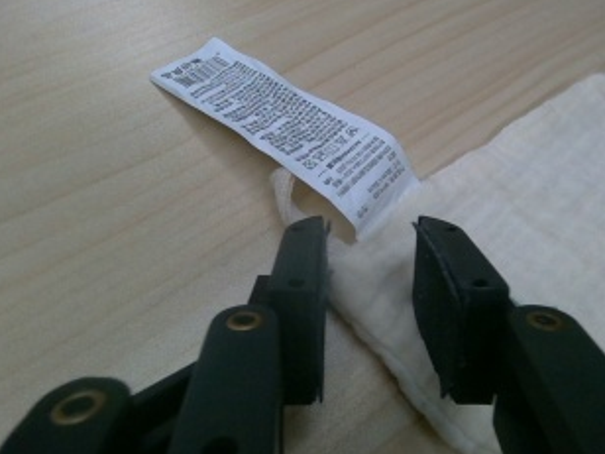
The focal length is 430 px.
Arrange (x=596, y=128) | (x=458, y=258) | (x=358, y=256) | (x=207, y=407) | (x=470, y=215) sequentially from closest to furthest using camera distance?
(x=207, y=407) → (x=458, y=258) → (x=358, y=256) → (x=470, y=215) → (x=596, y=128)

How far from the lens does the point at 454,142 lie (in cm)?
14.3

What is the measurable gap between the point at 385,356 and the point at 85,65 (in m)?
0.129

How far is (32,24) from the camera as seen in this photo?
0.148m

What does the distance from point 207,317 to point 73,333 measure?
30mm

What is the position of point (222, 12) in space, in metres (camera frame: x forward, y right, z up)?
(0.161, -0.030, 0.080)

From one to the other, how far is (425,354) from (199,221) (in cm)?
6.9

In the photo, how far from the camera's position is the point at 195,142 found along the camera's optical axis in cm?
13.2

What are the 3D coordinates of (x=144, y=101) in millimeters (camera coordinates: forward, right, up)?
(138, -50, 40)

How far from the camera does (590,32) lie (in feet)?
0.598

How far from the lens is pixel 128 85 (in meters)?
0.140

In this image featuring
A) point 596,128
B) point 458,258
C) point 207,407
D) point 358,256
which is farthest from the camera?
point 596,128

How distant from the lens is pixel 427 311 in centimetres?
8.6

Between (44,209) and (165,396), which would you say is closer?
(165,396)

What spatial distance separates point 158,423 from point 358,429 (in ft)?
0.172

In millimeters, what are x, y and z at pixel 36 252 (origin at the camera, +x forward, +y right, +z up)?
(111, -67, -6)

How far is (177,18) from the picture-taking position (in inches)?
6.18

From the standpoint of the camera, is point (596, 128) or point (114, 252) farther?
point (596, 128)

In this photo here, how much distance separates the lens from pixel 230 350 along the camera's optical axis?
2.46 inches

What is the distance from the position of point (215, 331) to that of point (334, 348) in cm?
4.8

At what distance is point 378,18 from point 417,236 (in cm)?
11.6

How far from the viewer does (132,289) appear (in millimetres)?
109

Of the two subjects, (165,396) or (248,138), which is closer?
(165,396)
